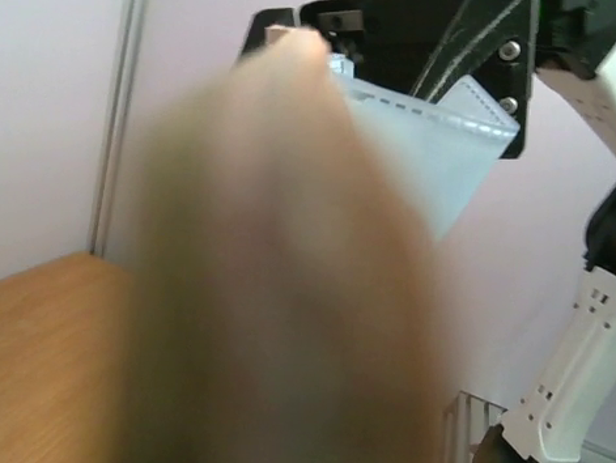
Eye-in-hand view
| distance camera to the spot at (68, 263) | 0.915 m. |
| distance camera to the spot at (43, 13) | 0.714 m. |
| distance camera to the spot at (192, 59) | 0.866 m. |
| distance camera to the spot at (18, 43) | 0.693 m. |
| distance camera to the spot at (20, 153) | 0.762 m. |
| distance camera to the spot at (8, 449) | 0.522 m. |
